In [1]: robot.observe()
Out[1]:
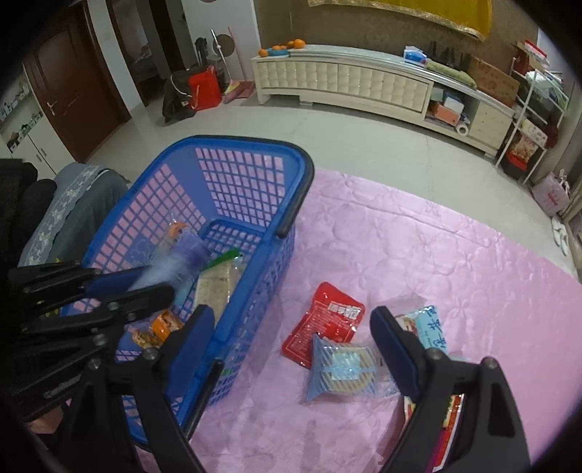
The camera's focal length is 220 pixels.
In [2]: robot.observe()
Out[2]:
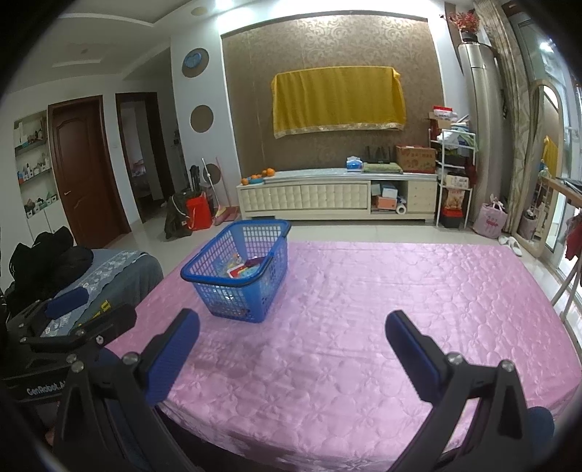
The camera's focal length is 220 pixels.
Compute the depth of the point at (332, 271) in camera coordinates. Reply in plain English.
Depth: 56.1 cm.
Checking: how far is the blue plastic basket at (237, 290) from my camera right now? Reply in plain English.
About 37.7 cm.
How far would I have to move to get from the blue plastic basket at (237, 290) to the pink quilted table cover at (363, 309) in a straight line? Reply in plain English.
Around 25.5 cm.
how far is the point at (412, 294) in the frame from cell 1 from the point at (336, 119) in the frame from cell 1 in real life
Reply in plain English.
Approximately 125.1 cm.
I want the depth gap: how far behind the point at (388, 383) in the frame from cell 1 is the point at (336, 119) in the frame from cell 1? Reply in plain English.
Approximately 97.9 cm.
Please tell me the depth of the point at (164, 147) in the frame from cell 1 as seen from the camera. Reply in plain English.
That's 125.6 cm.
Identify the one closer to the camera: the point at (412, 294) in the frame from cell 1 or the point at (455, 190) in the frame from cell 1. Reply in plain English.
The point at (412, 294) in the frame from cell 1 is closer.
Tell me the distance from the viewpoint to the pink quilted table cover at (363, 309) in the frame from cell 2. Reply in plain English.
Looks like 43.0 cm.
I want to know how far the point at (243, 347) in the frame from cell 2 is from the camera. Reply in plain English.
The depth is 37.9 cm.
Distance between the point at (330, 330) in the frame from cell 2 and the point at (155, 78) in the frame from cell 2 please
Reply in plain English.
That's roughly 425.4 cm.
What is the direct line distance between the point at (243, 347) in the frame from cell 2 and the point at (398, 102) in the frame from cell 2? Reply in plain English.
200.6 cm
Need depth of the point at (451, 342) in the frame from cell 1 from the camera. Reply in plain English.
Roughly 19.7 cm from the viewpoint.
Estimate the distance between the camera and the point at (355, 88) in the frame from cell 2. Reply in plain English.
Around 147.0 cm.
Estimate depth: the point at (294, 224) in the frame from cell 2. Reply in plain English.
188.8 cm from the camera.
